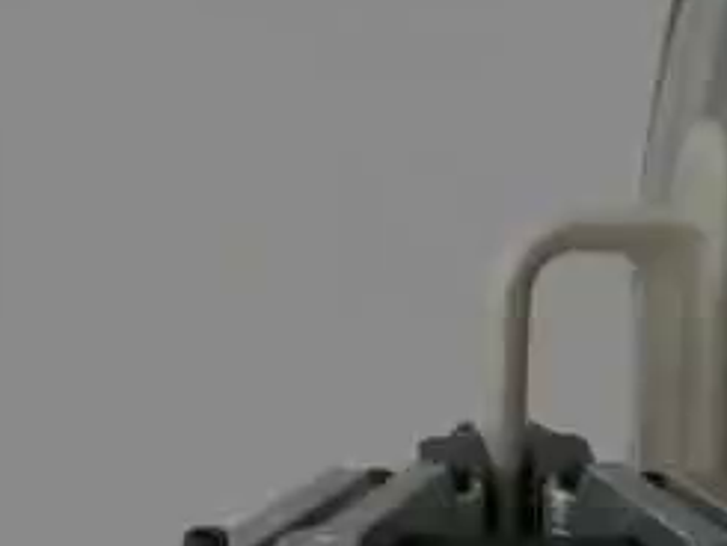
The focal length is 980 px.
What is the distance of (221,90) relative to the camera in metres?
0.517

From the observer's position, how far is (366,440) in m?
0.539

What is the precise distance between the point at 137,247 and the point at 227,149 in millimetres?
69

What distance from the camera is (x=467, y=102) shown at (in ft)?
1.697

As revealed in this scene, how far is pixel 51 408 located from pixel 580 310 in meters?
0.286

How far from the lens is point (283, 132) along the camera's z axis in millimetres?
519

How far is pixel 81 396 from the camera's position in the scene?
1.752ft

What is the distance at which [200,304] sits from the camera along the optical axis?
0.528 metres

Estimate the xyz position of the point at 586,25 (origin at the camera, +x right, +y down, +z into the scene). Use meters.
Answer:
(0.120, -0.133, 0.509)

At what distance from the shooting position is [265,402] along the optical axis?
1.756 ft

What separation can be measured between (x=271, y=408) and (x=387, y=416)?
0.062 meters

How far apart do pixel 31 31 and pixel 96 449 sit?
0.221 m

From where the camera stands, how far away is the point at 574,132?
1.701 feet

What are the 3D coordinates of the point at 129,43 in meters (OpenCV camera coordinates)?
(-0.121, -0.120, 0.515)

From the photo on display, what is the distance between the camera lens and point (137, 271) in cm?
52.7

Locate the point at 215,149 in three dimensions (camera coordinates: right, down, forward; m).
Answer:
(-0.077, -0.065, 0.520)

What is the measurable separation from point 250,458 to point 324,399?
0.050m

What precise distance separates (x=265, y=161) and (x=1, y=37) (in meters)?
0.149
